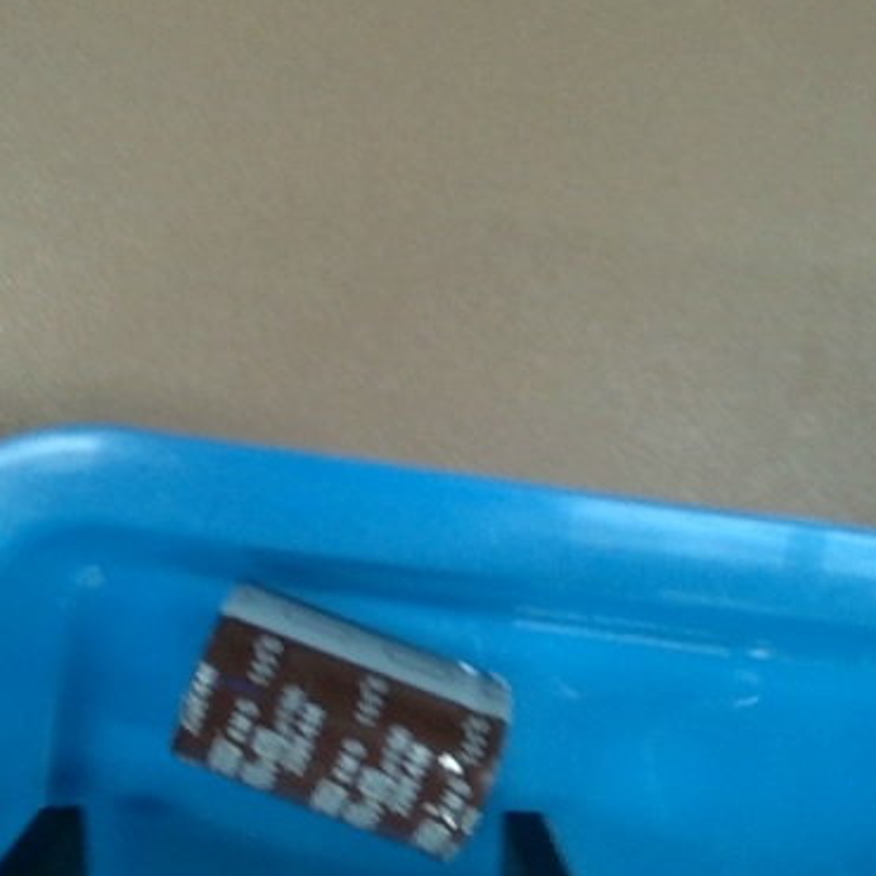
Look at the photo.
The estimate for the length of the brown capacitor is forty-five millimetres.
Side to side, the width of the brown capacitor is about twenty-seven millimetres.
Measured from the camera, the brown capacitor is one hundred thirty millimetres away.
